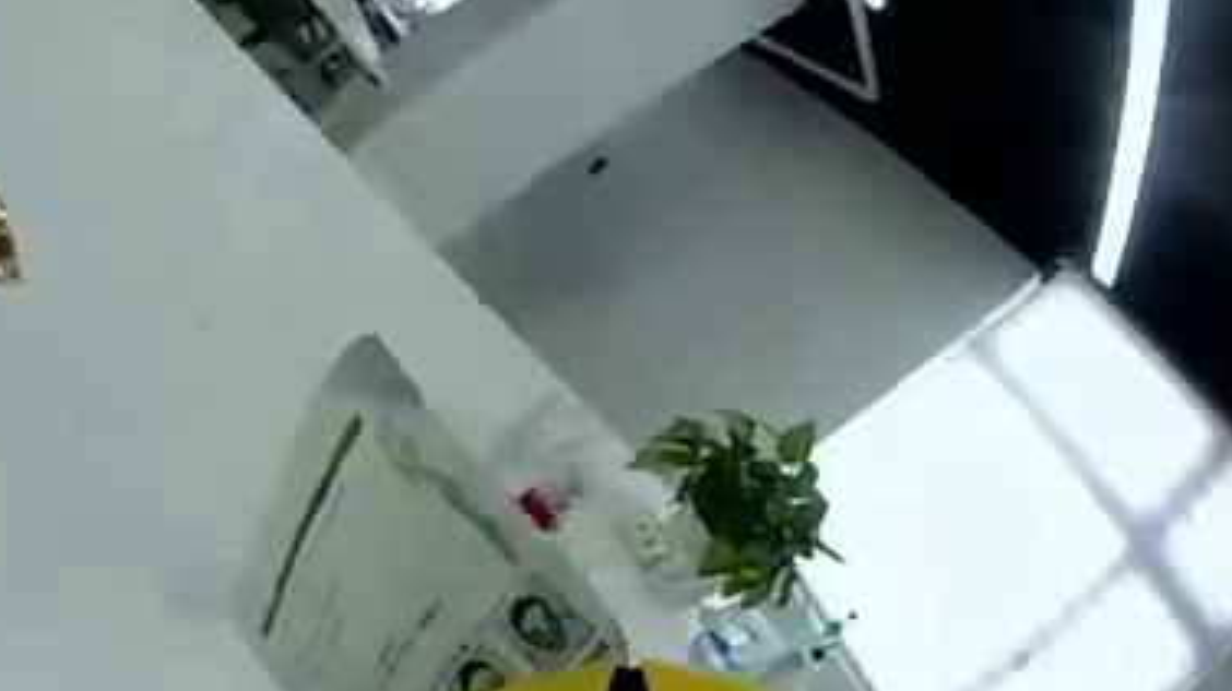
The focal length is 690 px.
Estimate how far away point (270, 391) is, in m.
0.446
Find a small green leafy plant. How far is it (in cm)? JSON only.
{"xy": [748, 476], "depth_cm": 110.7}
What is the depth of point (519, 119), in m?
2.758
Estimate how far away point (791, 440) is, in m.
1.225
